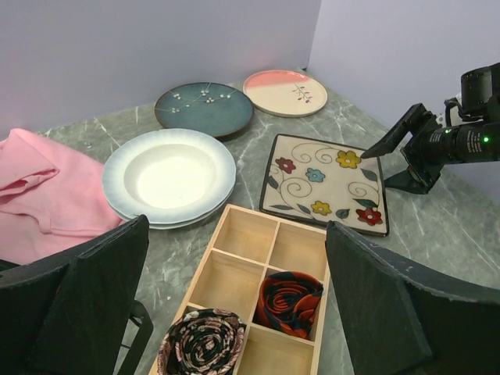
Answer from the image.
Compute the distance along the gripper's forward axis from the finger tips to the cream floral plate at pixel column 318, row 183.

approximately 28.1 cm

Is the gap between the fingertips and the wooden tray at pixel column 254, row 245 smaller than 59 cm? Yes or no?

yes

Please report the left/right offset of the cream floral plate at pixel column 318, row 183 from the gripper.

12.8 cm to the right

